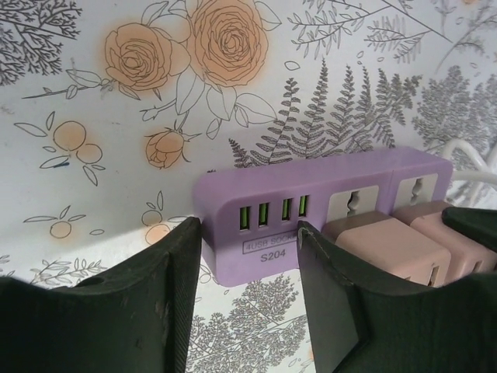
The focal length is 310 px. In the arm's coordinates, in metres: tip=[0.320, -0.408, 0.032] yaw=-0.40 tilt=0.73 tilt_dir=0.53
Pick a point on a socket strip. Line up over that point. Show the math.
Socket strip: pixel (233, 186)
Spot straight below the gripper: (248, 225)
Error right in the image ~ -0.008 m
Error up in the image ~ 0.022 m
Image right, in the arm's axes = (cos(yaw), sin(yaw)) = (cos(-0.40), sin(-0.40)) = (0.921, -0.389)
Image up, in the arm's axes = (-sin(yaw), cos(yaw)) = (0.389, 0.921)
Move = error right * image right + error up * image up = -0.008 * (0.921, -0.389) + 0.022 * (0.389, 0.921) = (0.001, 0.023) m
Target = tip + move = (0.320, -0.408) + (0.001, 0.023) = (0.321, -0.385) m
Distance to move = sqrt(0.001**2 + 0.023**2) = 0.023 m
Lined up already (within 0.02 m)? 0.023 >= 0.02, so no
